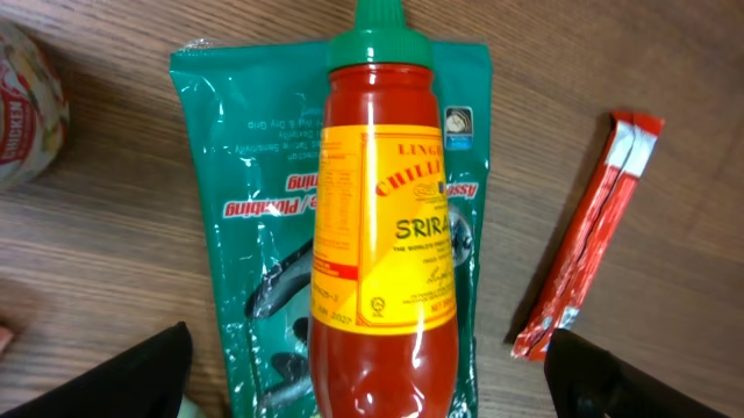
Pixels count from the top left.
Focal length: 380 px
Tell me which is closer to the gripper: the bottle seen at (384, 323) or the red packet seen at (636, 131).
The bottle.

